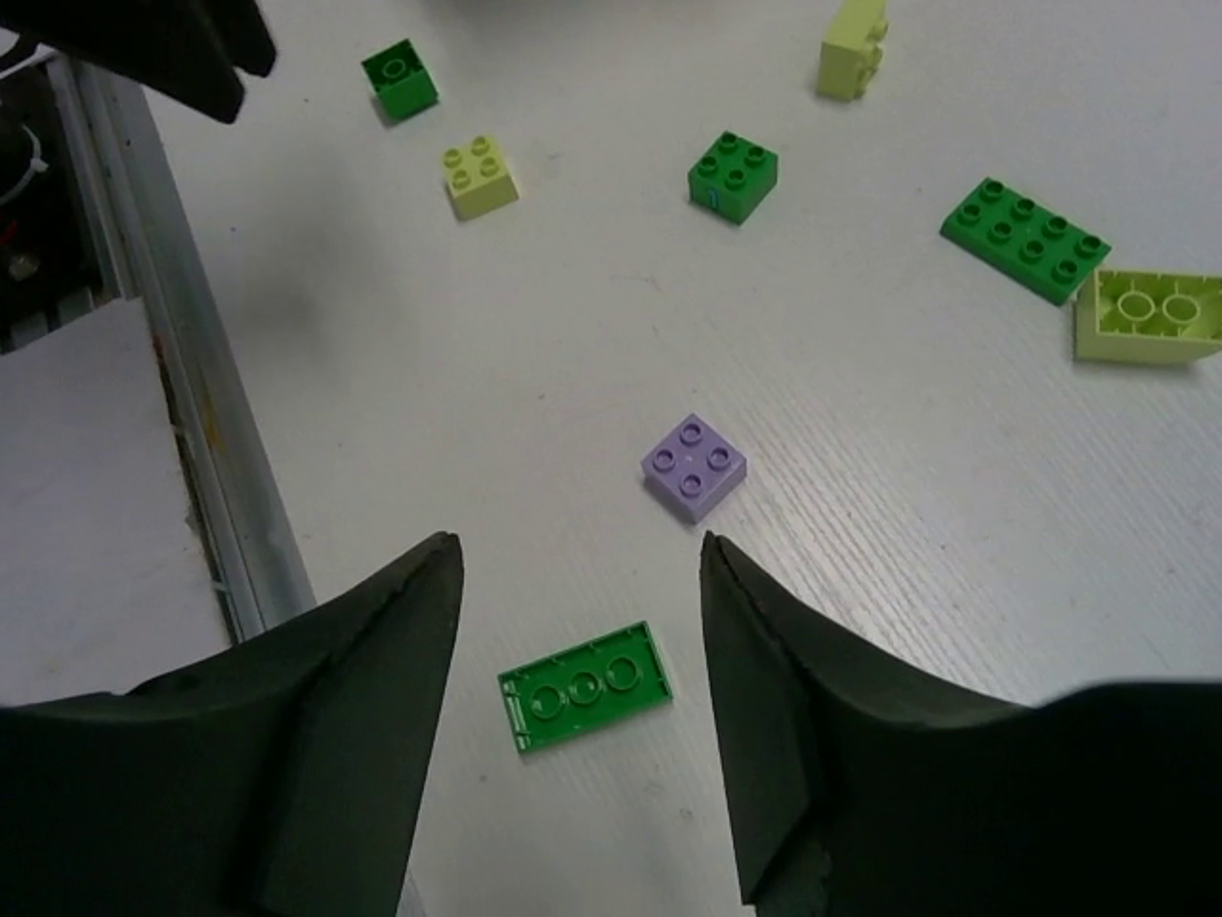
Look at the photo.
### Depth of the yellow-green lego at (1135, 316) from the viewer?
Roughly 30.7 centimeters.

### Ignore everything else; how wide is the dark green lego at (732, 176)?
Roughly 3.5 centimeters.

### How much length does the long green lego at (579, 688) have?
Roughly 6.3 centimeters.

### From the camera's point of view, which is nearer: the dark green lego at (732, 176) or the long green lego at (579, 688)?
The long green lego.

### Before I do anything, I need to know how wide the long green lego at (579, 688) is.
Roughly 3.1 centimeters.

